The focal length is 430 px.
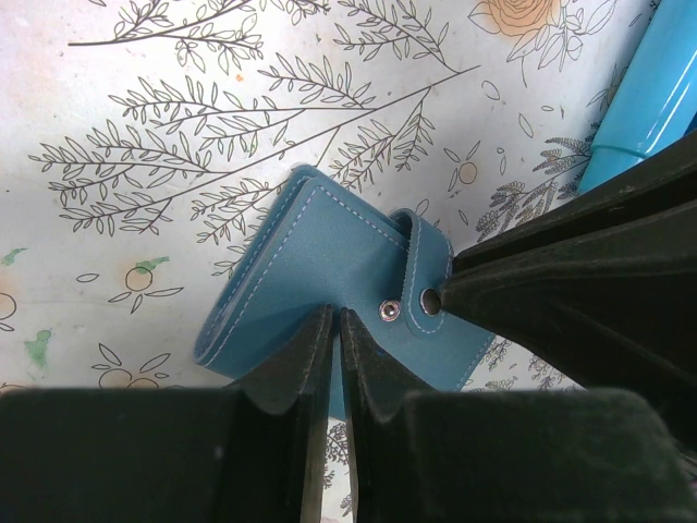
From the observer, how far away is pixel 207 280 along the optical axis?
0.15 metres

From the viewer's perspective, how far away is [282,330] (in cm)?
14.4

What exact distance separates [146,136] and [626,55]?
211 mm

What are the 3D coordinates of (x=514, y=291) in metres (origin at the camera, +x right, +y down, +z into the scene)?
(0.048, 0.007, 0.116)

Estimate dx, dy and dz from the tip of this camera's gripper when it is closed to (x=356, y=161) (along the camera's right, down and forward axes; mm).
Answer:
(8, -56, 8)

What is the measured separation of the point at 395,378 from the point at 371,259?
73 millimetres

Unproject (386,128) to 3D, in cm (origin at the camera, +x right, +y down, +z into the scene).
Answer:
(1.7, -5.1, 15.8)

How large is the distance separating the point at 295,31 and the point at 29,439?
0.453ft

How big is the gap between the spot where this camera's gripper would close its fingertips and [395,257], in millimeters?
31

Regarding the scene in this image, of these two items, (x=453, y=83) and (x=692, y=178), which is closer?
(x=692, y=178)

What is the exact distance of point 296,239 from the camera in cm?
14.0

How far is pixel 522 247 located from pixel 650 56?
125 millimetres

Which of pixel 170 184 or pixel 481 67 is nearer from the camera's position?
pixel 170 184

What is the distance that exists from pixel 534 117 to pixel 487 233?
2.12 inches

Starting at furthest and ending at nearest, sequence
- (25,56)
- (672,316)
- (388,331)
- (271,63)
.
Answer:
(388,331) → (271,63) → (25,56) → (672,316)

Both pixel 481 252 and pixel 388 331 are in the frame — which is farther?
pixel 388 331

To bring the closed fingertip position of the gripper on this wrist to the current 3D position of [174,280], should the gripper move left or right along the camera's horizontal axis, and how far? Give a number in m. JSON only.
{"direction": "left", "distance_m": 0.054}

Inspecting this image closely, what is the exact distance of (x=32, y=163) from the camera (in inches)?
4.68

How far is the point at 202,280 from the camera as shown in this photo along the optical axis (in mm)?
146

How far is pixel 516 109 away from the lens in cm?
17.9

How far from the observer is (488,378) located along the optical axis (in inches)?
8.49

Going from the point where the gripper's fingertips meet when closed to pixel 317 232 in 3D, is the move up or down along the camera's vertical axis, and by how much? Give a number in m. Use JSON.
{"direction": "up", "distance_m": 0.029}

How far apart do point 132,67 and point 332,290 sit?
91 millimetres

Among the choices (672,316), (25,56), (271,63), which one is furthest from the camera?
(271,63)

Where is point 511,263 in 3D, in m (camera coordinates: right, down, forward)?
(0.048, -0.001, 0.120)

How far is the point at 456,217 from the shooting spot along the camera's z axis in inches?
7.15

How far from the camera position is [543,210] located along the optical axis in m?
0.20
